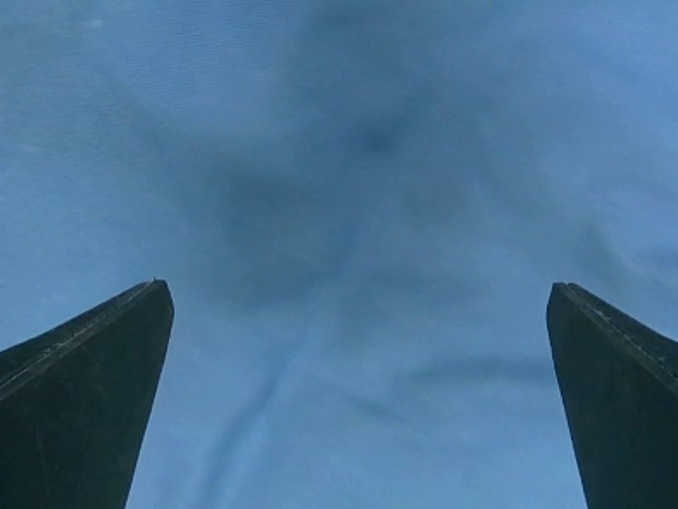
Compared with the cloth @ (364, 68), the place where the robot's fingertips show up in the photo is lower.
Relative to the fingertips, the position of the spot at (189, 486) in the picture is lower.
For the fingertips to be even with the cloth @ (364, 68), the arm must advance 5.5 cm.
